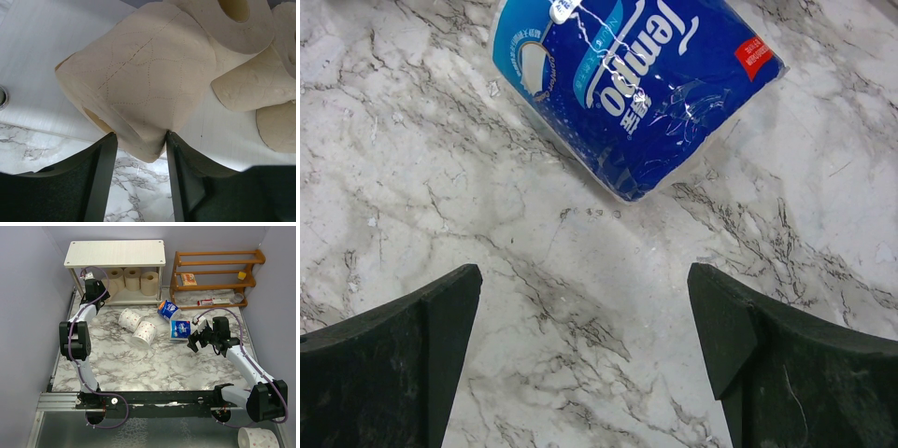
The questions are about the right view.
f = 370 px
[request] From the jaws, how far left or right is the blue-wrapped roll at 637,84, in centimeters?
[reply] Approximately 2.3 cm to the right.
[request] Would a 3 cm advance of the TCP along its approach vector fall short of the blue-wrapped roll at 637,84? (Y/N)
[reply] Y
